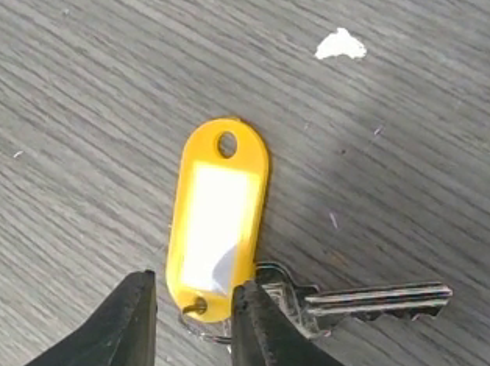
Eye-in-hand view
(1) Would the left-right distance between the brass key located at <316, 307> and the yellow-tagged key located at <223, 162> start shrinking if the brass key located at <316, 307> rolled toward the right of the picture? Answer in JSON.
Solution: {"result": "no"}
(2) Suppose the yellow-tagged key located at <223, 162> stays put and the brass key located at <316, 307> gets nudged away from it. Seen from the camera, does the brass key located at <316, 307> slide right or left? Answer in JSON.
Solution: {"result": "right"}
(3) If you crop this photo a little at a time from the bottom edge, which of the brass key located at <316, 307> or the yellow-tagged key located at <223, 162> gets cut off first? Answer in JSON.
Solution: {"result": "the brass key"}
